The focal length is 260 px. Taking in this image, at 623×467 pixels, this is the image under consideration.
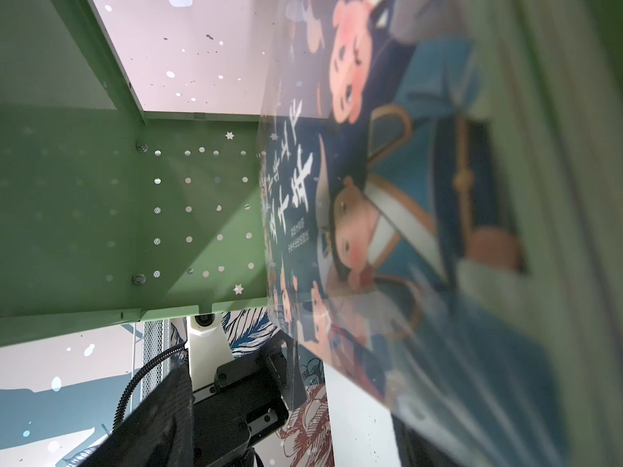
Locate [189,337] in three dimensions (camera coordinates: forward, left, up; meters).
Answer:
(0.274, 0.132, -0.105)

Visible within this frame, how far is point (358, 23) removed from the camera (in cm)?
7.3

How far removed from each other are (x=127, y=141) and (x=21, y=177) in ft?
0.506

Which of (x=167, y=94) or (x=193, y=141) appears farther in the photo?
(x=167, y=94)

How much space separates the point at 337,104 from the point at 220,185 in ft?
0.708

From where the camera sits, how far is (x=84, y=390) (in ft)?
1.646

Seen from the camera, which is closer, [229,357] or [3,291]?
[3,291]

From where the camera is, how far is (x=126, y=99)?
22.6 centimetres

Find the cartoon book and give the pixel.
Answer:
(361, 222)

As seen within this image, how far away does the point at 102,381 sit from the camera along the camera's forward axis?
0.514 m

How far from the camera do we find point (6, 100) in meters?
0.102

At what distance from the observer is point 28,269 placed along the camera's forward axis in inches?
4.23

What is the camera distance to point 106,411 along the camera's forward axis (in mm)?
506

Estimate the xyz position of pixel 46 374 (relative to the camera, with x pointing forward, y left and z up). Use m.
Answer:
(0.489, 0.536, -0.268)

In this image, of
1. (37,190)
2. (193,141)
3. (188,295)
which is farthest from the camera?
(193,141)

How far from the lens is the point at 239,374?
261 millimetres

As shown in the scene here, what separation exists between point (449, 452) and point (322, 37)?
121mm

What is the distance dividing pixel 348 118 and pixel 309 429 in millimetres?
688
